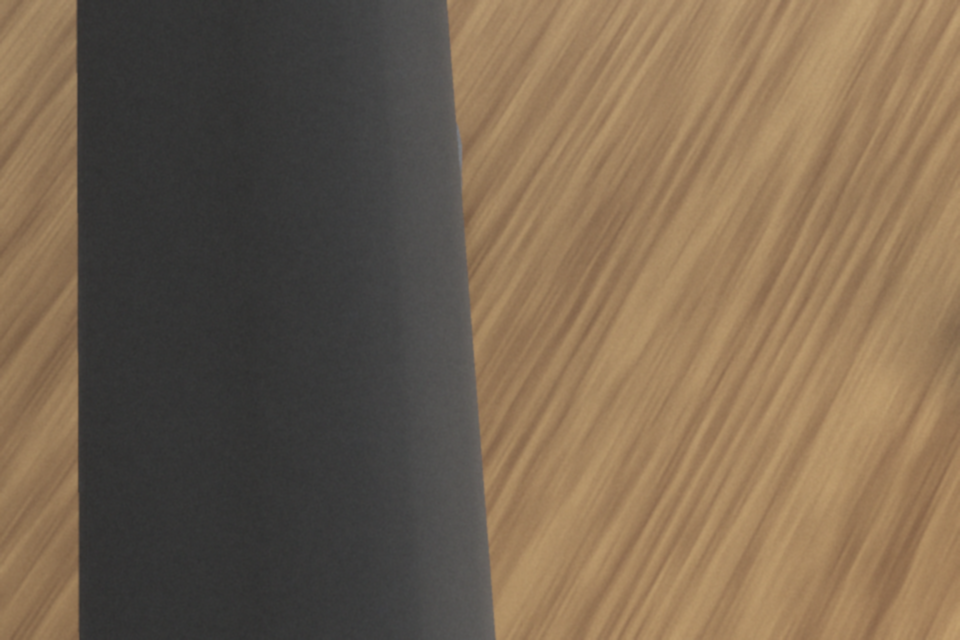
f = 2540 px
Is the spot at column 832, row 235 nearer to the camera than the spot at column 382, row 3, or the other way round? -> spot at column 382, row 3
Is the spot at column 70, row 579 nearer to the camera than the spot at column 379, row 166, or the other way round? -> spot at column 379, row 166
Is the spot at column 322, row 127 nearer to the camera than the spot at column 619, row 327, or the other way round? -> spot at column 322, row 127
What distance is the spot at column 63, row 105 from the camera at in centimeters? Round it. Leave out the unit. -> 103
